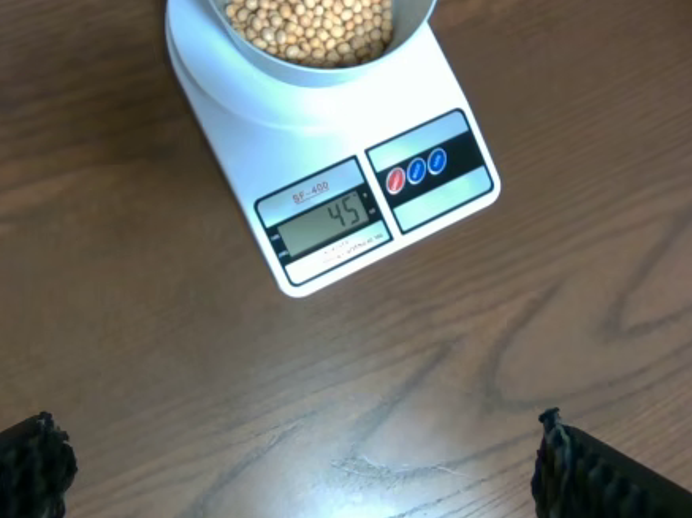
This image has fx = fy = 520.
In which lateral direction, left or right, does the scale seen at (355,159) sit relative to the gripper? Hmm, right.
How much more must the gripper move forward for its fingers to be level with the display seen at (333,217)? Something like 21.5 cm.
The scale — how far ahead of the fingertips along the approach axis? The scale is 23.1 cm ahead.
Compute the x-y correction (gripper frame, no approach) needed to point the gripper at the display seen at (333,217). Move the gripper 1.4 cm to the right and 3.2 cm down.
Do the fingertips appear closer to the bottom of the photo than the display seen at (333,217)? Yes.
